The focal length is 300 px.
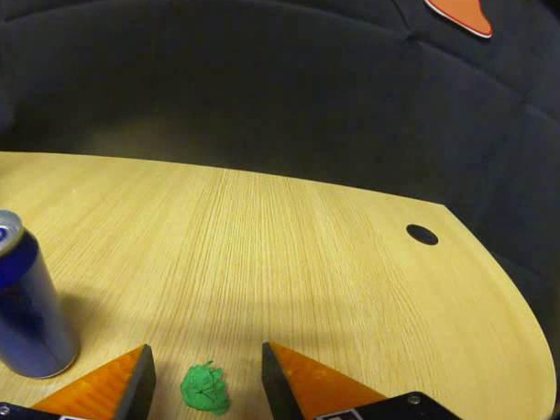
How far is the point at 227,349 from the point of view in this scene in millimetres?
175

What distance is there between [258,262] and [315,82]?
0.937 ft

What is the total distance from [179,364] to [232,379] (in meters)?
0.036

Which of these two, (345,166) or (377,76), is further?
(345,166)

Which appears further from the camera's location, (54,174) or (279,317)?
(54,174)

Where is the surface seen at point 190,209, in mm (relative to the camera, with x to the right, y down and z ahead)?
(-106, -1, 333)

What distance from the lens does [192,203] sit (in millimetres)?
348

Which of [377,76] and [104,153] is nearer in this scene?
[377,76]

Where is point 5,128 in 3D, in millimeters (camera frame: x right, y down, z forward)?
(-512, -198, 355)

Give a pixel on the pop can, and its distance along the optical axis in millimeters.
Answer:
(5, 292), 75 millimeters

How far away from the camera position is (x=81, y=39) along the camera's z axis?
281 millimetres

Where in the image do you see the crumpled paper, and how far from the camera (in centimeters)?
(205, 389), 13.1 centimeters

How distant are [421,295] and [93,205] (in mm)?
389

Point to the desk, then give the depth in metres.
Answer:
(250, 251), 0.284 metres

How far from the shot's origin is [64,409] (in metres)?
0.058

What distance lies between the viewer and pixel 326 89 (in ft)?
1.248

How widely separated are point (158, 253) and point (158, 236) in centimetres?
3.1

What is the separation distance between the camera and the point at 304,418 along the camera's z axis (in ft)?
0.246

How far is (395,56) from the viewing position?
34.3cm

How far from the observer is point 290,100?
0.391m
